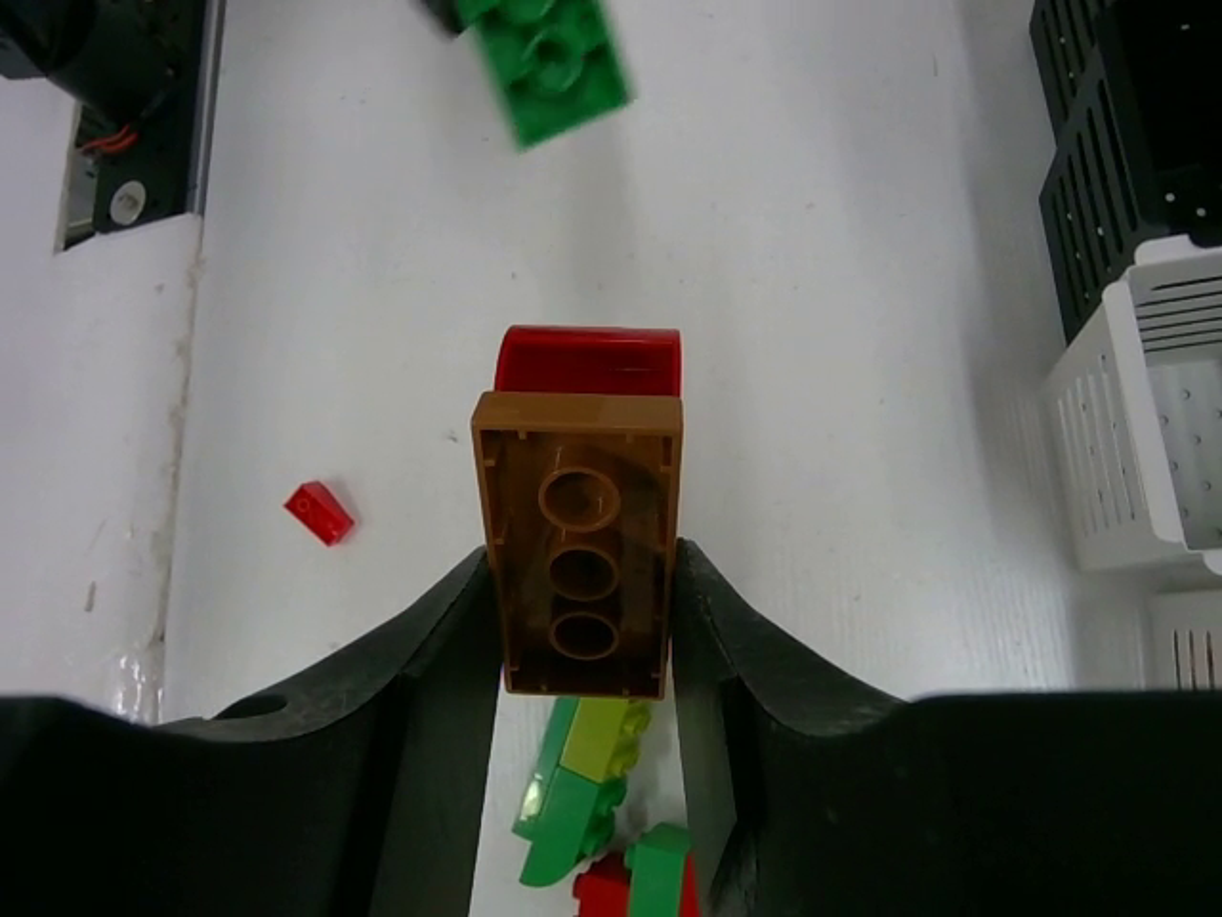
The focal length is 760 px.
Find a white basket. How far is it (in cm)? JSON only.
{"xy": [1135, 386], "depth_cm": 19.0}
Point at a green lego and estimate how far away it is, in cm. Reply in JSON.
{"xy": [548, 48], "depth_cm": 17.9}
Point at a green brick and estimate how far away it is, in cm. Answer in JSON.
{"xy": [537, 797], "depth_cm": 30.0}
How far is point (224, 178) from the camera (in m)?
0.469
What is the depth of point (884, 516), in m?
0.305
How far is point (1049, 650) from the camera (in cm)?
27.7
